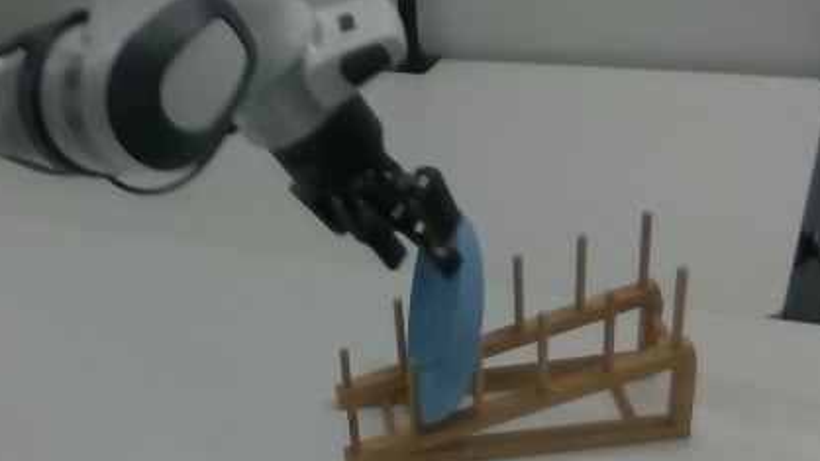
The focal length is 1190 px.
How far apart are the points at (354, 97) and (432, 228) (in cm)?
10.9
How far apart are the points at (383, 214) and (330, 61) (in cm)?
13.3
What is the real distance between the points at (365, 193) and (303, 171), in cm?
5.4
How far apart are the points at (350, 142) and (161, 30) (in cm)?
17.6
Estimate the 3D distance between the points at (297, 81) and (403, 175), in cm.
11.2
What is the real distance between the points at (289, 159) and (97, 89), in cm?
17.5
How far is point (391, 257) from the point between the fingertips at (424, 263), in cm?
2.9
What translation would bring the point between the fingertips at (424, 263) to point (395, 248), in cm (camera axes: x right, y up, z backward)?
-2.1, 1.3, -1.7
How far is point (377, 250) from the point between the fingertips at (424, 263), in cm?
3.8
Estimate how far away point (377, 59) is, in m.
0.769
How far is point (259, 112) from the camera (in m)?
0.778
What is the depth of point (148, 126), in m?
0.691
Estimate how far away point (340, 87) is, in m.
0.777
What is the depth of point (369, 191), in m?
0.846
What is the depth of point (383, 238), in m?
0.929
